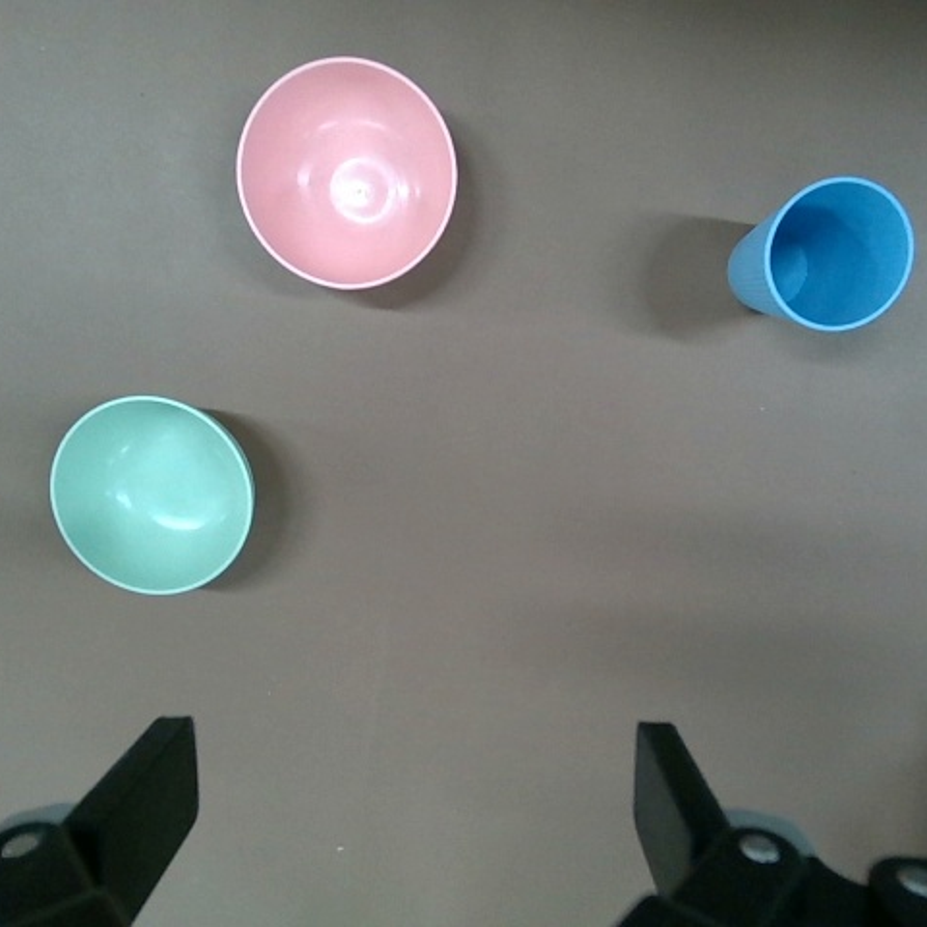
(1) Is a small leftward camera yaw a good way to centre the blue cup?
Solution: no
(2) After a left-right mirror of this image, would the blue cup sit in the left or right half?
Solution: left
